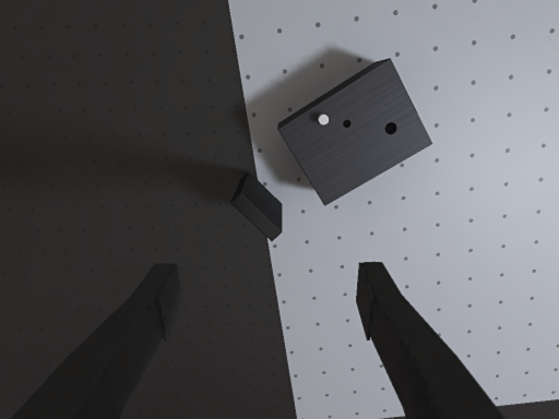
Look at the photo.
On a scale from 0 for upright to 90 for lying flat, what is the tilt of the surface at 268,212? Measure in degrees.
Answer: 1 degree
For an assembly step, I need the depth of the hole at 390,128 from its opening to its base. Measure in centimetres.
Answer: 1cm
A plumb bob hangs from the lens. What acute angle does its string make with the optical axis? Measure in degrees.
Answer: 18 degrees
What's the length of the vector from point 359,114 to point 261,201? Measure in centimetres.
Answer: 9cm
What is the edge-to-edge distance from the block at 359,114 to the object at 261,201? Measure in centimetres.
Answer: 3cm
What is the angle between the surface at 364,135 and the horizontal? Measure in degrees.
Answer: 0 degrees
